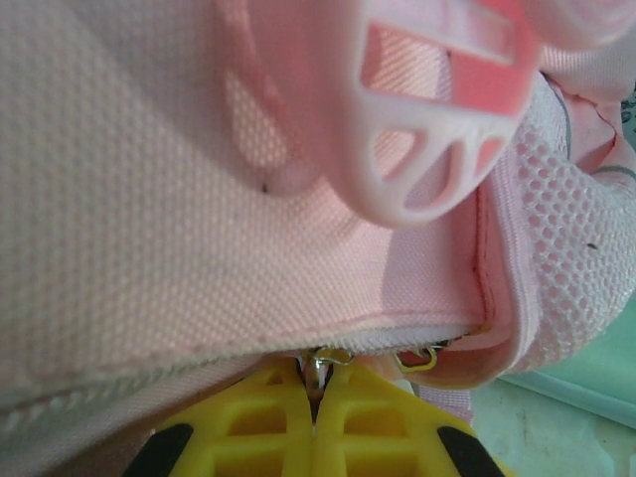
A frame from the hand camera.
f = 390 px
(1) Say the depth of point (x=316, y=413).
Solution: Point (x=316, y=413) appears at a camera distance of 7.0 cm.
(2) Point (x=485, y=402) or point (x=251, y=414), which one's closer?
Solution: In the depth comparison of point (x=251, y=414) and point (x=485, y=402), the closer one is point (x=251, y=414).
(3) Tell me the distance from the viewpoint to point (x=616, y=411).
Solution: Measured from the camera, point (x=616, y=411) is 20.6 cm away.
